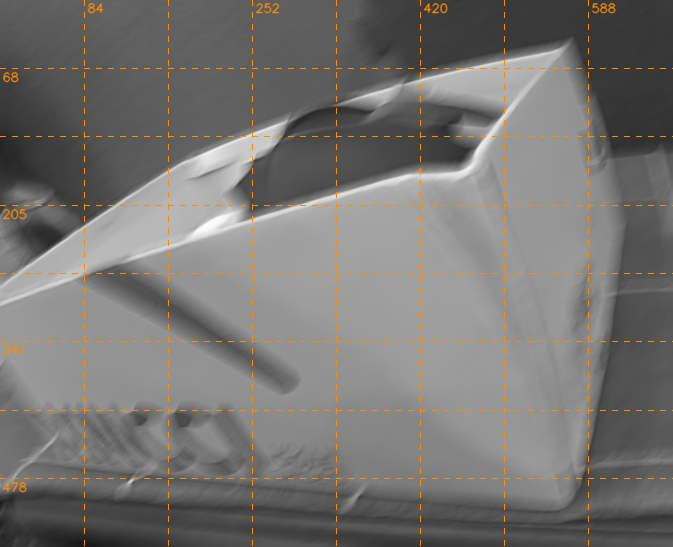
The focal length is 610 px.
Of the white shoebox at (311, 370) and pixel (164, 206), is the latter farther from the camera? yes
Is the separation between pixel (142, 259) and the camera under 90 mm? no
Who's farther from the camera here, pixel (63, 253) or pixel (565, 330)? pixel (63, 253)
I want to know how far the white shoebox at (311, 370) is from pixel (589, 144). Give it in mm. 200
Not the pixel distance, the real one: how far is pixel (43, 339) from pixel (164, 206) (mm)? 189
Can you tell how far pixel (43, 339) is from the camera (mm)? 271
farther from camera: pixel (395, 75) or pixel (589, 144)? pixel (395, 75)
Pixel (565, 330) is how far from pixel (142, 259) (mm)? 141
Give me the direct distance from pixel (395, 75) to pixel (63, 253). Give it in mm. 368
